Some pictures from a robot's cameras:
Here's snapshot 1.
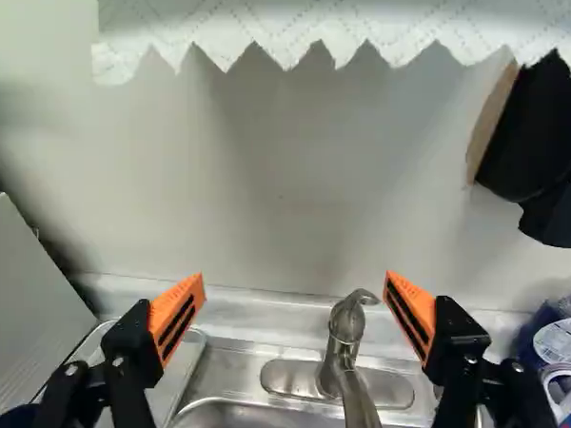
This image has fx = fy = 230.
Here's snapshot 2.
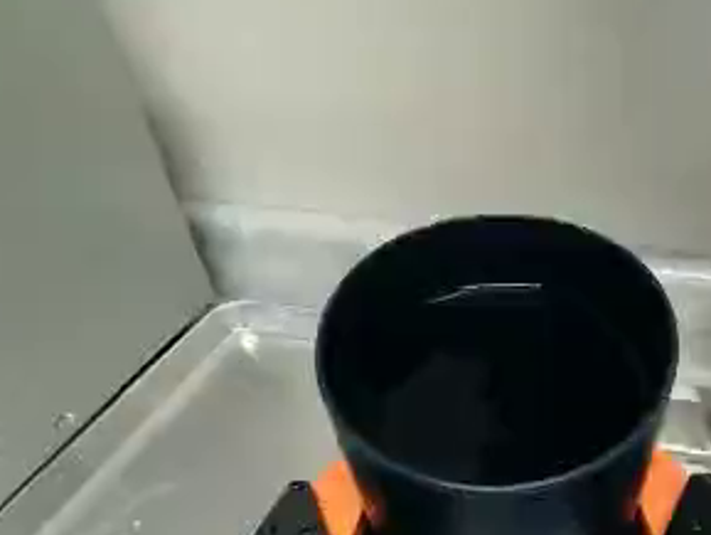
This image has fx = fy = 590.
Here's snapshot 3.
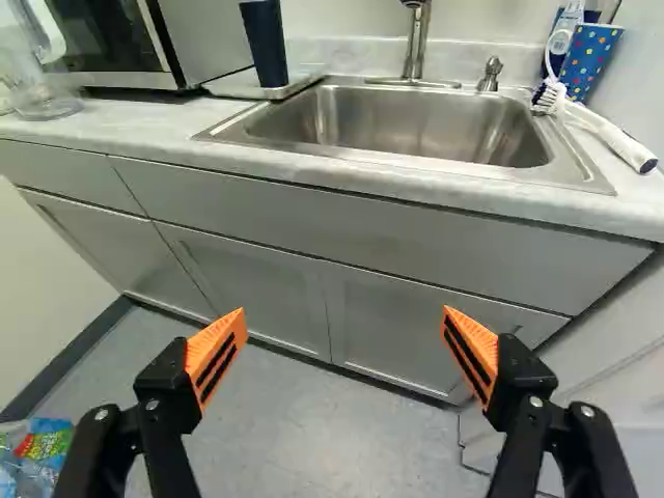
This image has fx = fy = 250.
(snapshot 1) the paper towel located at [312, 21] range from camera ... 0.084 m.
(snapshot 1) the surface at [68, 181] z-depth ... 0.375 m.
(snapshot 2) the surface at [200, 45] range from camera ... 0.541 m.
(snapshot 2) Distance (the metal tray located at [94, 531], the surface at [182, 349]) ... 0.168 m.
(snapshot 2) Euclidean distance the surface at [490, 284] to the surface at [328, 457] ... 0.347 m.
